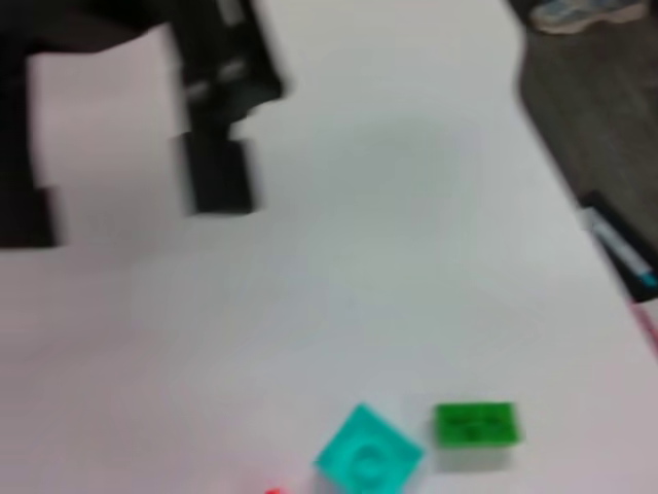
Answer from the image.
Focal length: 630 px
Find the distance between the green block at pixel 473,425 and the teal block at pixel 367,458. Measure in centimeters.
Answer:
Around 4.4 cm.
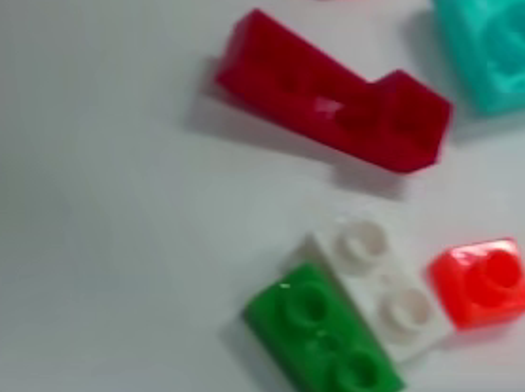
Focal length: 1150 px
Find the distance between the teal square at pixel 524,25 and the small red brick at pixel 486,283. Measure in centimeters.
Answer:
Around 6.4 cm.
